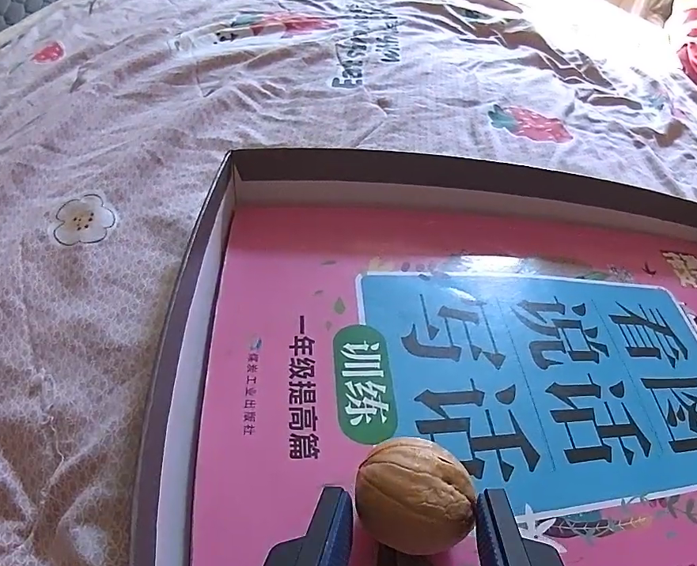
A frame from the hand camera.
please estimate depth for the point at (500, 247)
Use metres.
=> 0.233 m
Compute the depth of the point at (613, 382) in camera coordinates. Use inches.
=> 6.9 in
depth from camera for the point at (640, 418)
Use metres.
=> 0.162 m
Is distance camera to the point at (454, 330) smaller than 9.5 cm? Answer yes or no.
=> no
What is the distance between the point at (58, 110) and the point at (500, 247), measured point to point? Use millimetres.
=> 320 mm
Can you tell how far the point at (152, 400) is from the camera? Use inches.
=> 5.0 in
